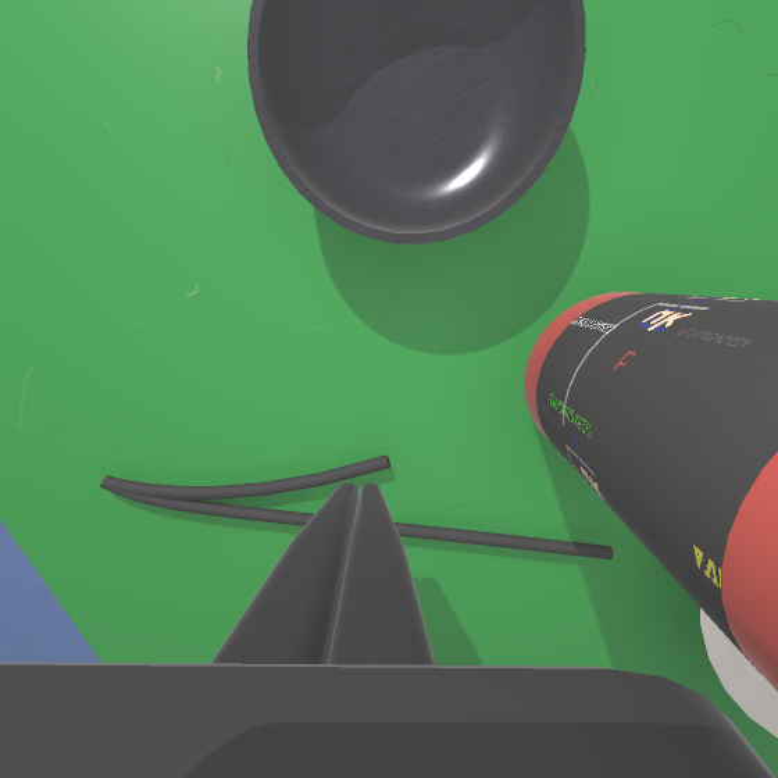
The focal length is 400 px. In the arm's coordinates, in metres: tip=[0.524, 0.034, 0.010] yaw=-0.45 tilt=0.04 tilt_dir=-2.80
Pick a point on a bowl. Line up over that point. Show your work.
Bowl: at (414, 106)
Going straight down, the gripper lands at: (368, 446)
Error right in the picture ≈ 0.016 m
Error up in the picture ≈ 0.121 m
Picture right, in the arm's axes = (cos(yaw), sin(yaw)) = (cos(-0.45), sin(-0.45)) = (0.900, -0.435)
Picture up, in the arm's axes = (-sin(yaw), cos(yaw)) = (0.435, 0.900)
Move = error right · picture right + error up · picture up = 0.016 · (0.900, -0.435) + 0.121 · (0.435, 0.900) = (0.067, 0.102) m
Goal = tip + move = (0.524, 0.034) + (0.067, 0.102) = (0.591, 0.136) m
Length of the move = √(0.067² + 0.102²) = 0.122 m
Lined up already (within 0.02 m)? 0.122 ≥ 0.02, so no
